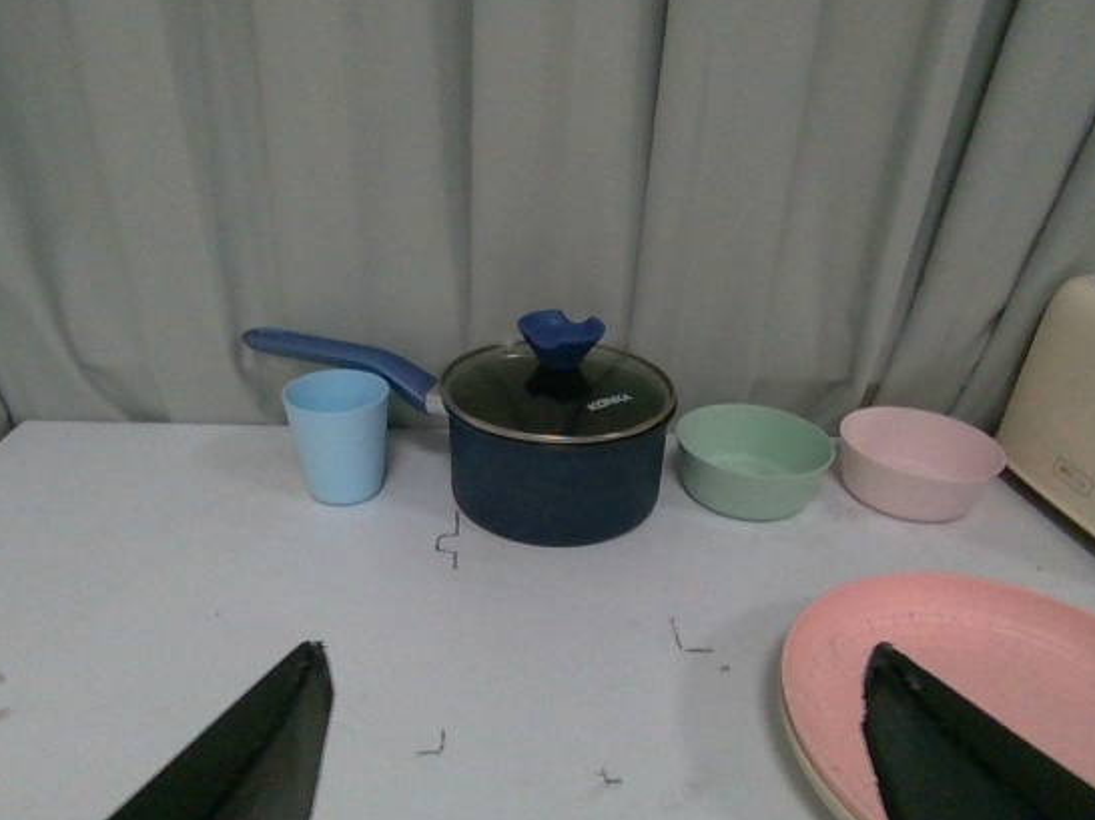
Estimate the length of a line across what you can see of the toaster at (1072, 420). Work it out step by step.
Physical size ≈ 18.7 cm
Edge pixels: (1072, 279), (1072, 522)
Size in pixels = 522 - 279 = 243 px
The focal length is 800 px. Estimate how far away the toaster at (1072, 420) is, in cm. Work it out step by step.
Distance from the camera = focal length · physical size / size in pixels = 800 · 18.7 / 243 = 61.6 cm
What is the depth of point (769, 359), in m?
0.681
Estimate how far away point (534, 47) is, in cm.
52.7
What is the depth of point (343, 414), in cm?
57.0
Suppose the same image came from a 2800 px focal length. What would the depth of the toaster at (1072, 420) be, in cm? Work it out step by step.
Distance from the camera = focal length · physical size / size in pixels = 2800 · 18.7 / 243 = 215.5 cm
